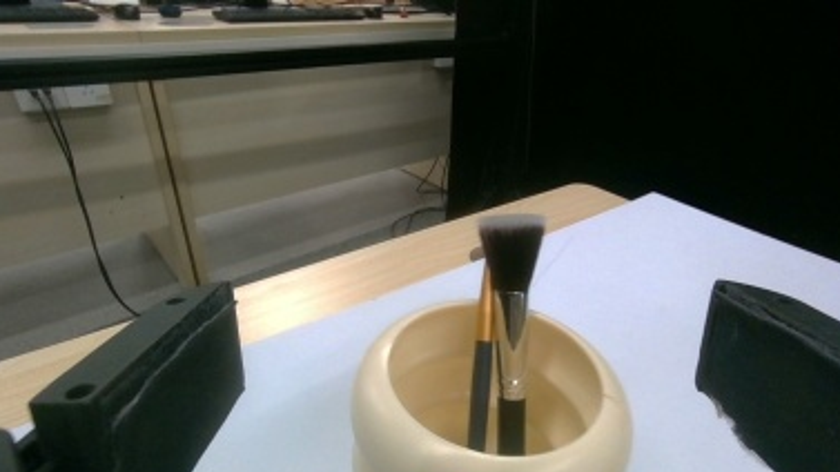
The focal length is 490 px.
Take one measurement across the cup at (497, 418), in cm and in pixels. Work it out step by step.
Actual size: about 9.4 cm
Opposite edges: (353, 418), (629, 418)
Size in pixels = 629 - 353 = 276 px
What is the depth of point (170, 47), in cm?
84.9
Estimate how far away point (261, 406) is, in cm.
27.8
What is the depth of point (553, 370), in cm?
20.4
